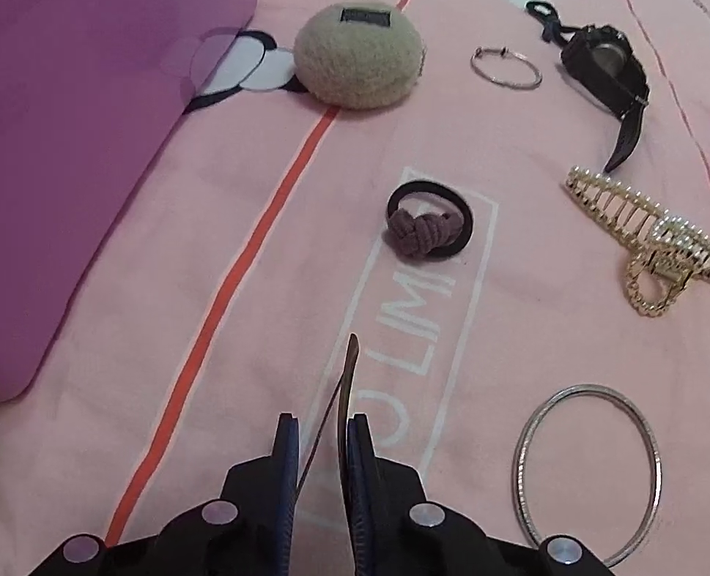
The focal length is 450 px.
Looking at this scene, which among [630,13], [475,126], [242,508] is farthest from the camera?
[630,13]

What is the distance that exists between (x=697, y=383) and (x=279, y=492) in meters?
0.199

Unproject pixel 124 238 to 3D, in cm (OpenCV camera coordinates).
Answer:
(-9.6, -2.2, 17.0)

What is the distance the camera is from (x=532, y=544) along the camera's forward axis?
5.07 inches

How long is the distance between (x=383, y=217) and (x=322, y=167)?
3.7 cm

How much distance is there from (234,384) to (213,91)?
0.547 feet

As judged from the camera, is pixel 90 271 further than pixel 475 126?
No

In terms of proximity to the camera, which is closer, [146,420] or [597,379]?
[146,420]

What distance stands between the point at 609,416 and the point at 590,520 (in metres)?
0.042

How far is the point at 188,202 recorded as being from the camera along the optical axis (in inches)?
7.15

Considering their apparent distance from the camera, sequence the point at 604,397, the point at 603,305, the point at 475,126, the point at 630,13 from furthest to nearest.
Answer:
the point at 630,13
the point at 475,126
the point at 603,305
the point at 604,397

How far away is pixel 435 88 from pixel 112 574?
0.849 ft

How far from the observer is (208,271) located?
6.52 inches

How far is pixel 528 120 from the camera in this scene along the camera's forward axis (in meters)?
0.236

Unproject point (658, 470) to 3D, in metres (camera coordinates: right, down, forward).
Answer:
(0.129, 0.073, 0.145)

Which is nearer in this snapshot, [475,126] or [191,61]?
[191,61]

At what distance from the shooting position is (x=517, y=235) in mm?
192

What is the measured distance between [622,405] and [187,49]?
25.3 cm

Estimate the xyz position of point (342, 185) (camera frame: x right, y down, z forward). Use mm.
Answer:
(-5, -45, 193)

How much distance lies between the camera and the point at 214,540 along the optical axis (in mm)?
65

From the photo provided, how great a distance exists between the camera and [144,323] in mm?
153

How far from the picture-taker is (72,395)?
13.5 centimetres

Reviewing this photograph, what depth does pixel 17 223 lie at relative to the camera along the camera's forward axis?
0.352 ft
